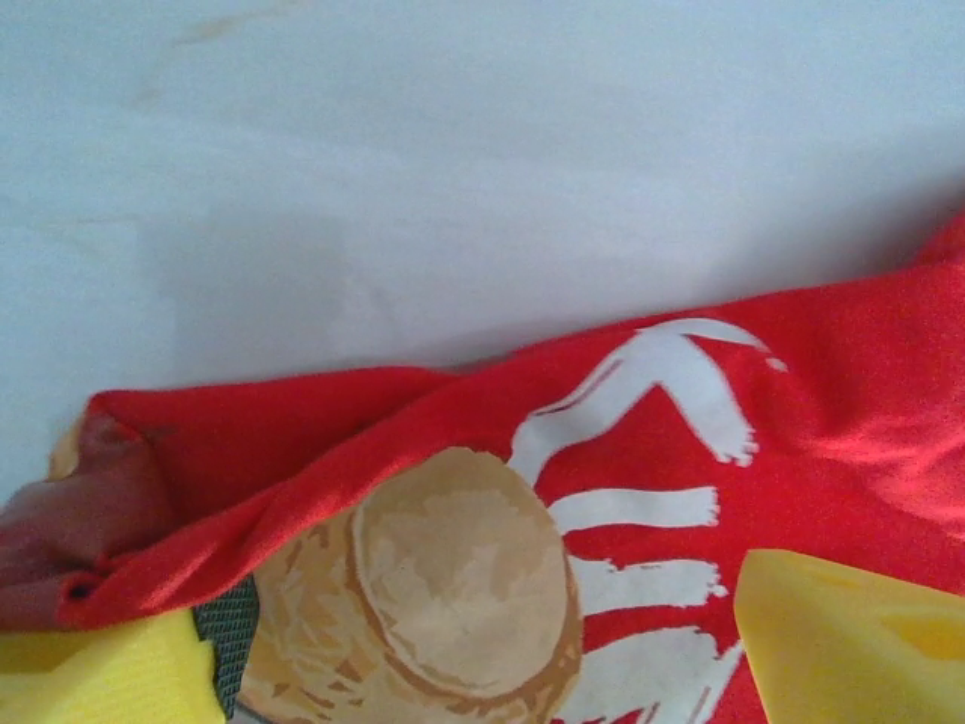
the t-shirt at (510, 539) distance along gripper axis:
0.8 cm
